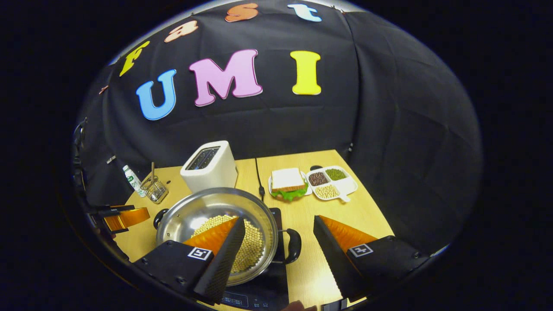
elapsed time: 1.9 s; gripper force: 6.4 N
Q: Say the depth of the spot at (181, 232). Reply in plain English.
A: That's 0.222 m.
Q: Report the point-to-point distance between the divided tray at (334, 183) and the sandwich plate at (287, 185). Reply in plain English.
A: Looks like 0.161 m.
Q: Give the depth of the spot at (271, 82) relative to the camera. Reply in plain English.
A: Around 0.624 m.
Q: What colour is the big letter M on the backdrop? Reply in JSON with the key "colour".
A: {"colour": "pink"}
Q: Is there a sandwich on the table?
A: Yes, there is.
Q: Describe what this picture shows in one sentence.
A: A two-fingered gripper reaches over a wooden table with a metal pan of pale round pieces, a white appliance, a sandwich and a divided tray, in front of a black cloth with colourful letters.
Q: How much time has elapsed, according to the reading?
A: 1.9 s
